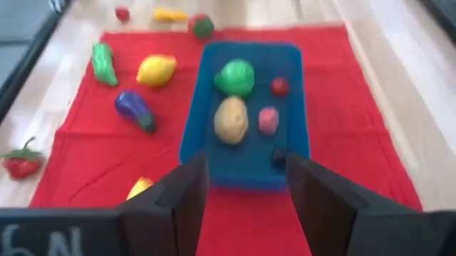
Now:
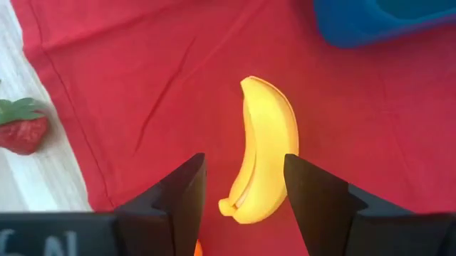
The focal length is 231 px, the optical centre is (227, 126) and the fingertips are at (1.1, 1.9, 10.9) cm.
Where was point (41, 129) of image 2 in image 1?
[31, 169]
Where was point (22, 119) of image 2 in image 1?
[26, 160]
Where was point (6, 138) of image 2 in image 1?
[12, 165]
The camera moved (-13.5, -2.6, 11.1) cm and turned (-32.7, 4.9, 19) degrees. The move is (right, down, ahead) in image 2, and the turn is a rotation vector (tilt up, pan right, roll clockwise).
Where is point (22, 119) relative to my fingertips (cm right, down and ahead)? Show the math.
In image 1: (26, 160)
Lens distortion: small, but the shift is too small to rely on once the turn is undone
Depth by eye ≈ 14.6 cm
Right of the camera ≈ -13.2 cm
Down from the camera ≈ -0.5 cm
From the fingertips = (right, down, depth) - fingertips = (-13.2, -0.5, 14.6) - (1.1, 1.9, 10.9) = (-14.3, -2.4, 3.7) cm
Between the fingers? no
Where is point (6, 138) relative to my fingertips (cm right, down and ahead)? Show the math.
In image 1: (12, 165)
Lens distortion: small, but the shift is too small to rely on once the turn is undone
Depth by eye ≈ 14.6 cm
Right of the camera ≈ -14.2 cm
Down from the camera ≈ 0.7 cm
From the fingertips = (right, down, depth) - fingertips = (-14.2, 0.7, 14.6) - (1.1, 1.9, 10.9) = (-15.3, -1.2, 3.7) cm
Between the fingers? no
